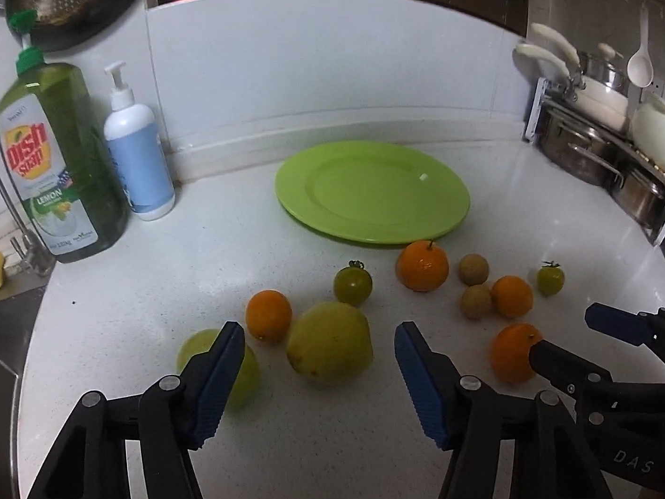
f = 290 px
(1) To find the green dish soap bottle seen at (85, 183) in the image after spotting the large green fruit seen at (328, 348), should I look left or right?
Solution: left
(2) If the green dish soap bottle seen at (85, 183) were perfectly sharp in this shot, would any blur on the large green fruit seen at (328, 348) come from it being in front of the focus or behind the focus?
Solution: in front of the focus
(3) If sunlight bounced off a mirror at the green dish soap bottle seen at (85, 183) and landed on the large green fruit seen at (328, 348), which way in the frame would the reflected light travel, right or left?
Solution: right
